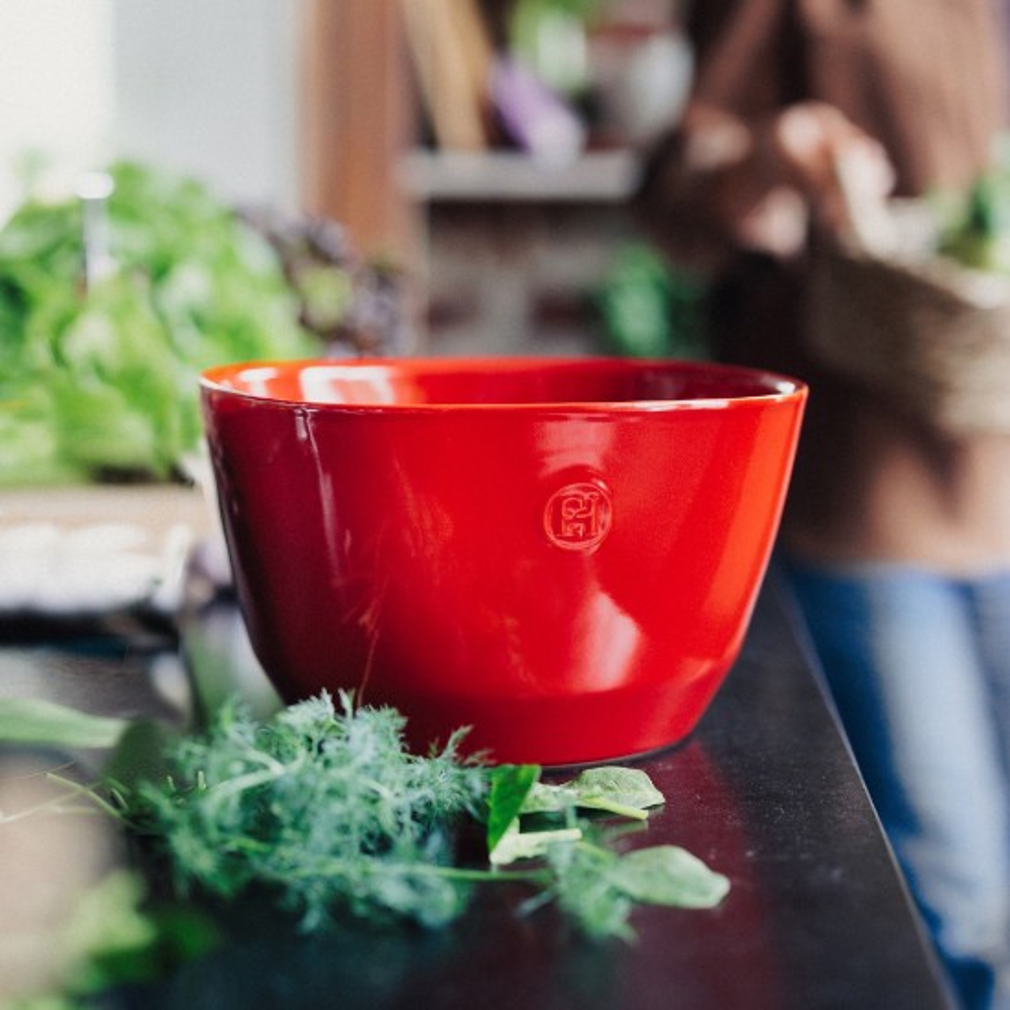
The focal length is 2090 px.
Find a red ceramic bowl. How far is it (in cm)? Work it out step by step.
Pixel: (505, 535)
Endpoints: (224, 518), (764, 557)
Apparent span = sqrt((764 - 224)^2 + (557 - 518)^2) = 541 px
True span ≈ 22.6 cm
Distance from the camera = focal length * true span / apparent span = 2090 * 22.6 / 541 = 87.3 cm
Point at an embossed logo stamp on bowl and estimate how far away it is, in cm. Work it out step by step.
Pixel: (579, 516)
Endpoints: (551, 542), (605, 487)
Apparent span = sqrt((605 - 551)^2 + (542 - 487)^2) = 77 px
True span ≈ 3.1 cm
Distance from the camera = focal length * true span / apparent span = 2090 * 3.1 / 77 = 84.1 cm
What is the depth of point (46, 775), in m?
0.888
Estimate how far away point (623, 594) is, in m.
0.866
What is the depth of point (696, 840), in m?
0.813
